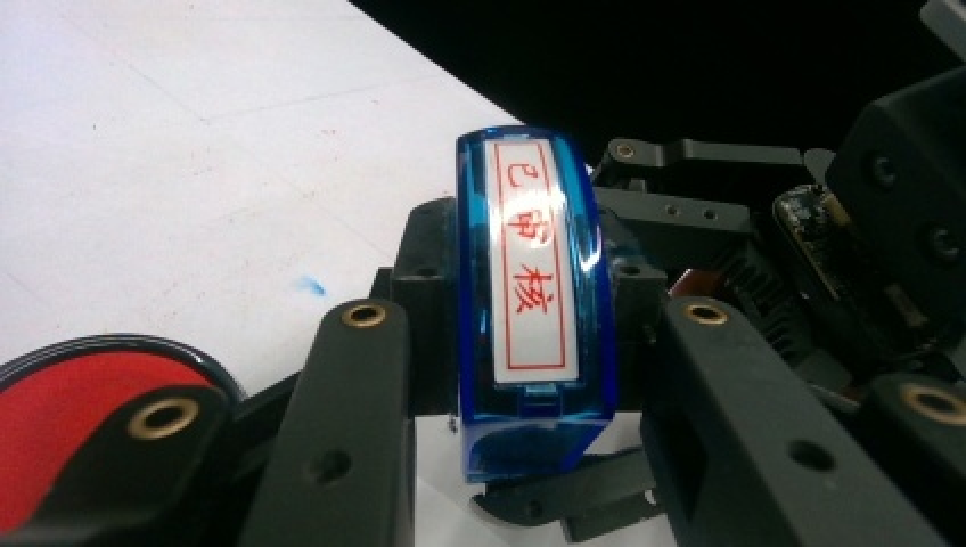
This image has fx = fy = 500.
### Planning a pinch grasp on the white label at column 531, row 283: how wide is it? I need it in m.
0.012m

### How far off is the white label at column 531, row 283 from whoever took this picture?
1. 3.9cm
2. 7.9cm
2

